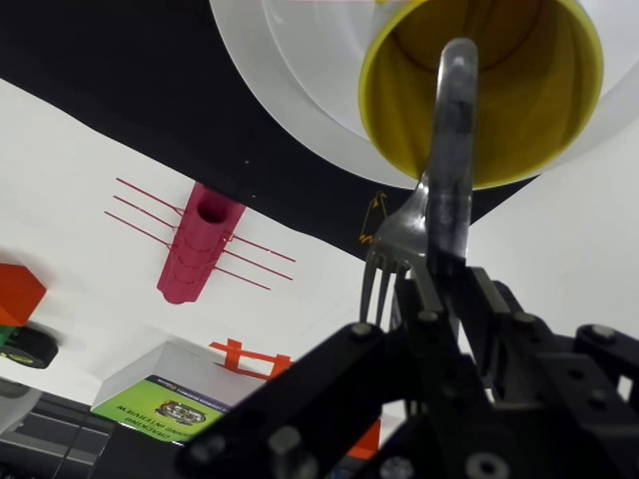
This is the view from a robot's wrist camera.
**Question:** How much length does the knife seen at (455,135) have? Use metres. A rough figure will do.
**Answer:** 0.08

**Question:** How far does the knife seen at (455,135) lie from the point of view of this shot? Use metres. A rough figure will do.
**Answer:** 0.16

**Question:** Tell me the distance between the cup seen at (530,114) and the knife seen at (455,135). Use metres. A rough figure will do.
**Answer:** 0.06

